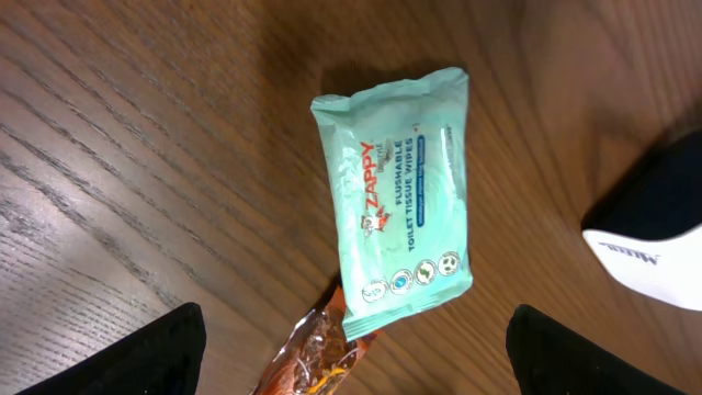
Query: From the tips of the fingers, how far forward along the approach axis is the green packet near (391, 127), in cm? Roughly is fine.
Result: ~8cm.
Query: Seen from my wrist camera, is the green packet above or below my line, and how far, in cm? Roughly is fine.
Result: Up by 3cm.
Query: Does the green packet lie on the left-hand or right-hand side of the gripper?
Result: Right.
